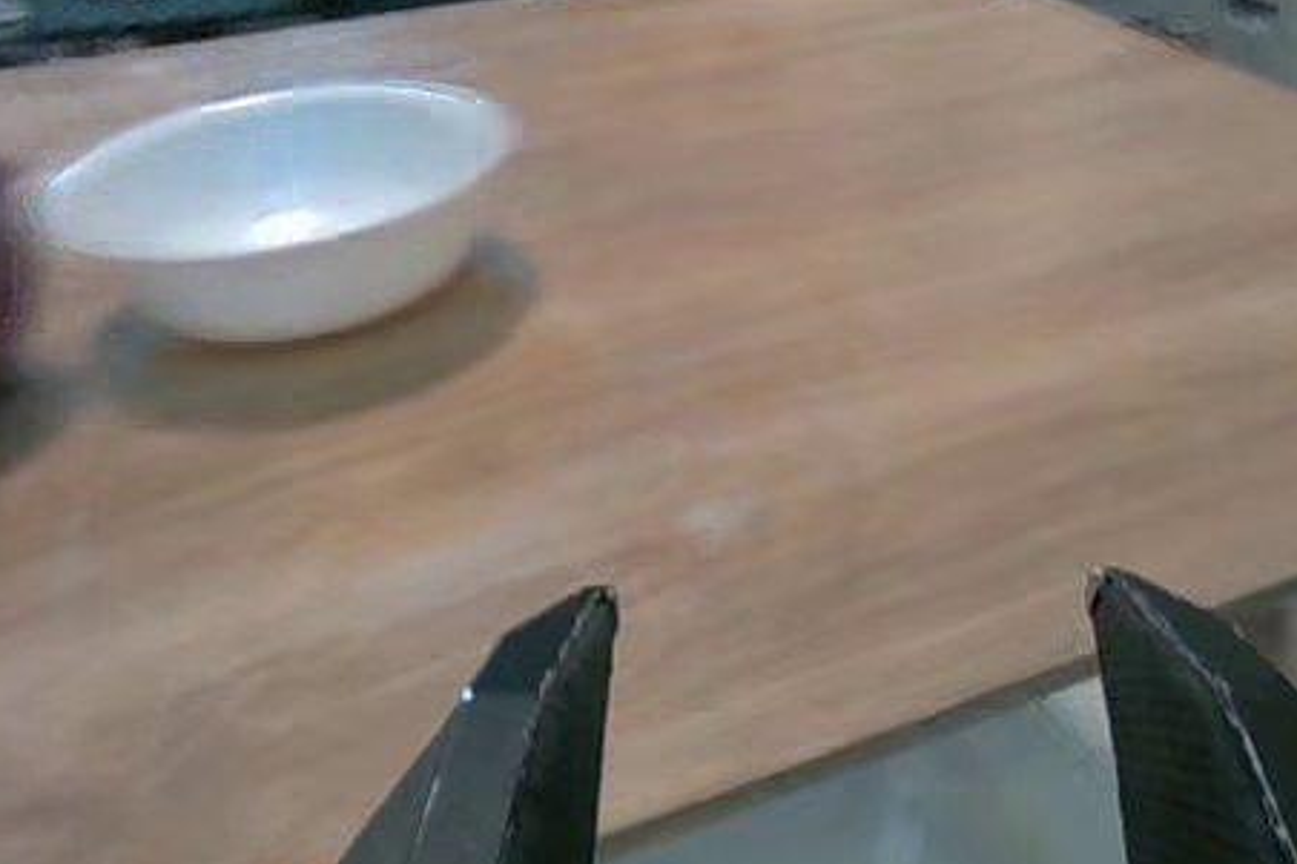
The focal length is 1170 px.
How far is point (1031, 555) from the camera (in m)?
0.285
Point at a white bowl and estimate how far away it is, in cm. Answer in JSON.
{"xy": [302, 210], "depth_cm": 43.1}
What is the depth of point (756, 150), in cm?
50.6
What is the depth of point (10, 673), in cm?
26.3
